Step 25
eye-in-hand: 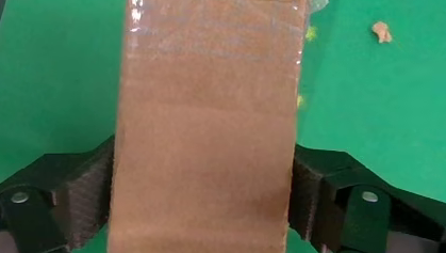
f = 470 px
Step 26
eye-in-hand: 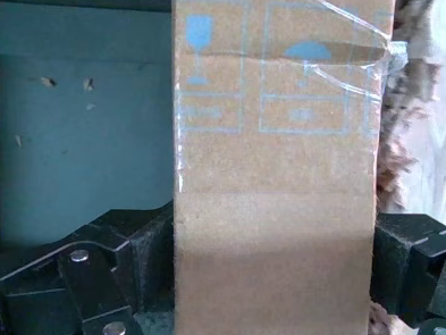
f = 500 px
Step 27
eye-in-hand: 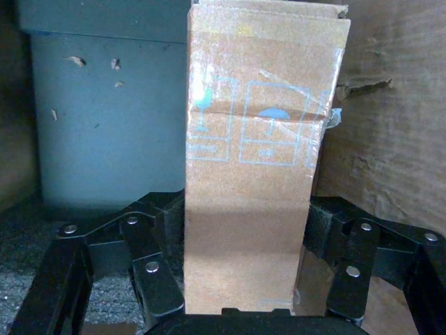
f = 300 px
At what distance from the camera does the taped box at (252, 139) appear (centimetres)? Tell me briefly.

Roughly 11.9 cm from the viewpoint.

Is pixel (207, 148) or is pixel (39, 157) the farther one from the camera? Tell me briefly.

Pixel (39, 157).

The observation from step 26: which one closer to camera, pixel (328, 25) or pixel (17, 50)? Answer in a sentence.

It's pixel (328, 25).

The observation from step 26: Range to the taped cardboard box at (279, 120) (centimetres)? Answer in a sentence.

I'd say 12.2 cm.

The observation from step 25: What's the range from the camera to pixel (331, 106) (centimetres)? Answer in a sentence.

It's 38.7 cm away.

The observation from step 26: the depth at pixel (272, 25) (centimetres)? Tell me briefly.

Estimated at 11.8 cm.

